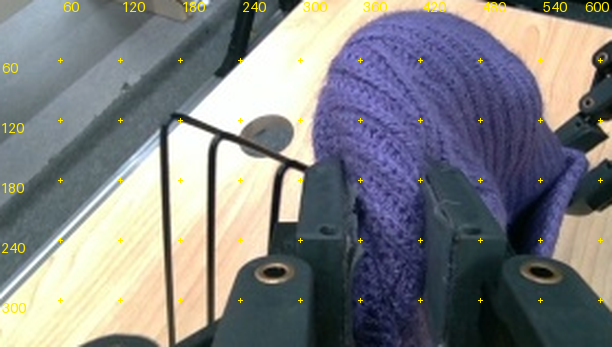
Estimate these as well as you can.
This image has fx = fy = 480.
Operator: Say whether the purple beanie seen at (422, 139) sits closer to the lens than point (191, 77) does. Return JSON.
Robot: {"answer": true}
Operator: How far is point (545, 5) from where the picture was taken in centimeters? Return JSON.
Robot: {"answer_cm": 125.7}
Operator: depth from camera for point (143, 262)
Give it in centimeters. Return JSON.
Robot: {"answer_cm": 36.4}
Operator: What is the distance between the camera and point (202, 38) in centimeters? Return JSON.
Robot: {"answer_cm": 149.5}
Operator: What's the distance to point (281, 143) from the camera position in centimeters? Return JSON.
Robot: {"answer_cm": 41.3}
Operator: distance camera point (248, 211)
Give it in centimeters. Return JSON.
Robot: {"answer_cm": 37.4}
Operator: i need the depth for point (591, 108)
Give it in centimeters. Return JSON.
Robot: {"answer_cm": 21.7}
